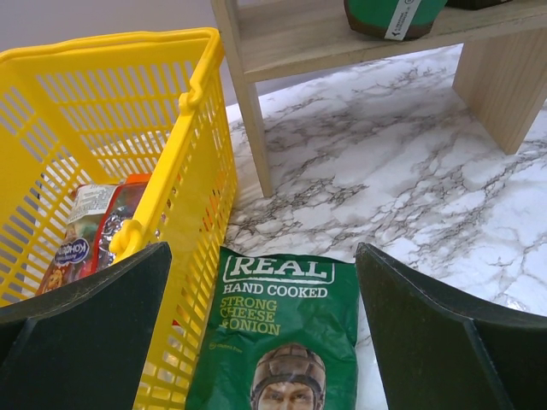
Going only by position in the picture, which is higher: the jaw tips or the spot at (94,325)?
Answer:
the jaw tips
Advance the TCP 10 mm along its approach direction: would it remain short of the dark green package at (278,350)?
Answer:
yes
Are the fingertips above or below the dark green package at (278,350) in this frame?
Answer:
above
